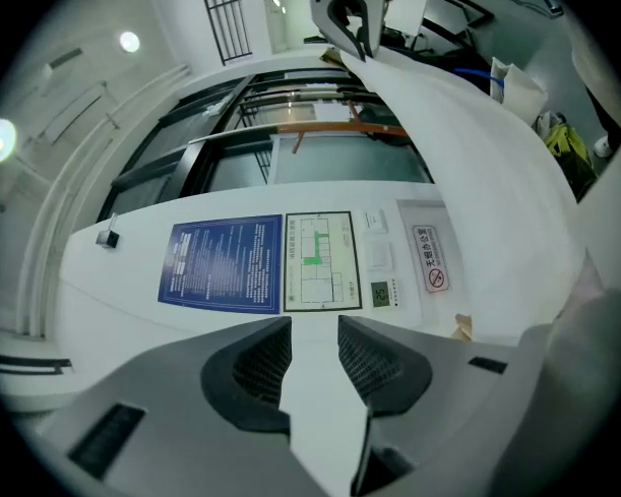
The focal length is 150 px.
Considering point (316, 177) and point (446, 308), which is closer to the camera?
point (446, 308)

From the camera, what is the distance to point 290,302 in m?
0.40

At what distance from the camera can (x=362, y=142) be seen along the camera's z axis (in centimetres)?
112.7

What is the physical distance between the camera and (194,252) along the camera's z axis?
44.8cm

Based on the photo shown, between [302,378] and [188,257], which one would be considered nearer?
[302,378]

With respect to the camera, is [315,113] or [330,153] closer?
[330,153]

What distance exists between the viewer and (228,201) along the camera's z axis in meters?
0.52

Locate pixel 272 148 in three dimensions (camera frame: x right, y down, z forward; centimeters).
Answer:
(-32.2, -84.1, 113.7)

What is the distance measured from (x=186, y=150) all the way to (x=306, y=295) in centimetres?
162.9

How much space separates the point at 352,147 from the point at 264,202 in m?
1.04

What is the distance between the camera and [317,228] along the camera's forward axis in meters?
0.47

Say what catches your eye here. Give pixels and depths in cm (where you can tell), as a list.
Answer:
- blue notice (222,264): 43.2 cm
- floor plan (319,258): 43.6 cm
- thermostat (380,294): 39.7 cm
- sign (430,258): 45.9 cm
- wall (123,300)

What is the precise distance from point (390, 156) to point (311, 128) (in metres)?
0.96

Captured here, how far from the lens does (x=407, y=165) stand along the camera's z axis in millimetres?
1037

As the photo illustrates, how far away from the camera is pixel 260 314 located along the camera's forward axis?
0.39 meters

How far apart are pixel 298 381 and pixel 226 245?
44.6cm

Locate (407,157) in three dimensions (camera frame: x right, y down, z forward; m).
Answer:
(0.836, -0.792, 1.069)

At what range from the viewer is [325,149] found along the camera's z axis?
3.619 ft
